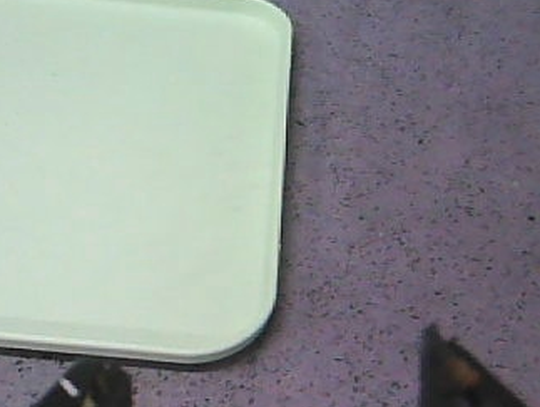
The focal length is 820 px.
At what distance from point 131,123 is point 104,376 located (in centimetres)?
32.9

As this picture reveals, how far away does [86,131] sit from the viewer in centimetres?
41.5

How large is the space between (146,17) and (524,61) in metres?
0.23

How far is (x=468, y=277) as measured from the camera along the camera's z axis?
36.8 cm

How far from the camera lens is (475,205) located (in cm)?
40.2

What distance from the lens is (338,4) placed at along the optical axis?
1.729 ft

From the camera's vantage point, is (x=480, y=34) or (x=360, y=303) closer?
(x=360, y=303)

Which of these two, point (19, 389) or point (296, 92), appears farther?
point (296, 92)

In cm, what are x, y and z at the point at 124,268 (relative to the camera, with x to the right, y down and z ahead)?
(-6.3, 2.8, 35.3)

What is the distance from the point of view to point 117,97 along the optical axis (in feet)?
1.43

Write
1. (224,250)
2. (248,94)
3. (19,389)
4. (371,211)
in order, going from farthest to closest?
1. (248,94)
2. (371,211)
3. (224,250)
4. (19,389)

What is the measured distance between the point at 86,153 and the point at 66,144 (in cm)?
1.2

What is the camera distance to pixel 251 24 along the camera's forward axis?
19.54 inches

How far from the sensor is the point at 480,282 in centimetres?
36.7

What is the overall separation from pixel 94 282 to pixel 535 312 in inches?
7.41

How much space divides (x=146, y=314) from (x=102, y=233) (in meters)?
0.05

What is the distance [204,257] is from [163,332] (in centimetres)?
4.4

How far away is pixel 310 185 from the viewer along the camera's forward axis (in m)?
0.40

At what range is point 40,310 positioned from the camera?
0.33m

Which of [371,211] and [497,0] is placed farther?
[497,0]

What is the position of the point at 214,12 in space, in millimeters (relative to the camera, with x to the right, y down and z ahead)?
(-34, -117, 501)

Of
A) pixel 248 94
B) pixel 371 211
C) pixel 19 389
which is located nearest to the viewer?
pixel 19 389

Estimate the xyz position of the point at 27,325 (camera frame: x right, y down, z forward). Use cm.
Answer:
(-9.7, 4.9, 32.8)
